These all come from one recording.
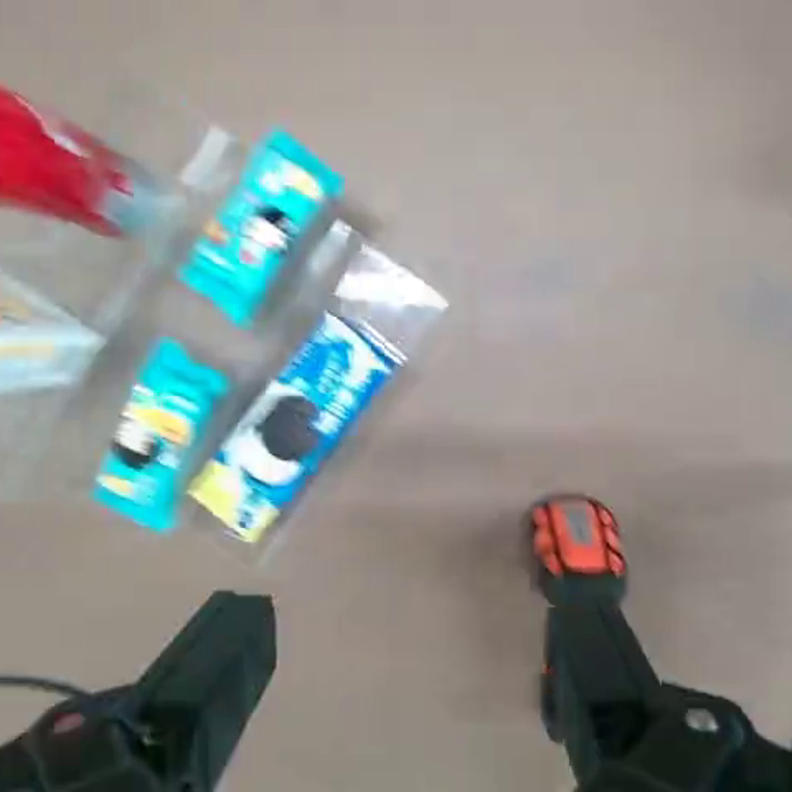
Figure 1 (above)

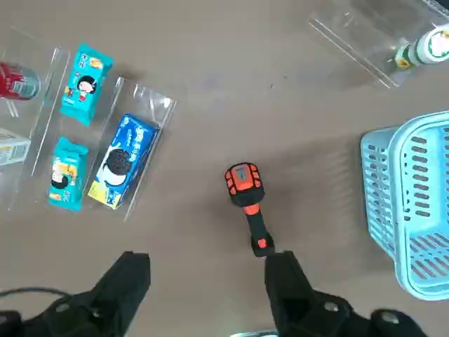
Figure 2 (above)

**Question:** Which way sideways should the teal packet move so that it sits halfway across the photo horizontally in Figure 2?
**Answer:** Right

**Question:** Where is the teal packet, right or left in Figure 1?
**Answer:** Left

